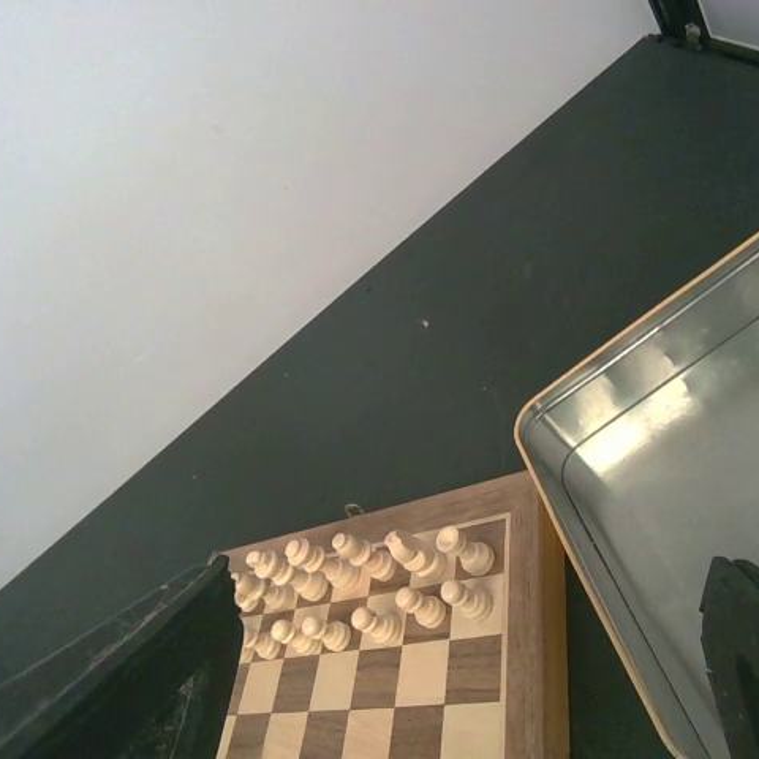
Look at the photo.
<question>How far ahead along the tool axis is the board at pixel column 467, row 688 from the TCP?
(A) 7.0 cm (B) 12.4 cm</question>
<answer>B</answer>
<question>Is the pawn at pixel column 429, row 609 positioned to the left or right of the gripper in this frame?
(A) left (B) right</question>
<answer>A</answer>
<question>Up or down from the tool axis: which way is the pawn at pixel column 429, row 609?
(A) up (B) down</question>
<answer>B</answer>
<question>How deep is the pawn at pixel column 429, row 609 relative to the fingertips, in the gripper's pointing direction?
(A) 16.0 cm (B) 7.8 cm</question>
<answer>A</answer>
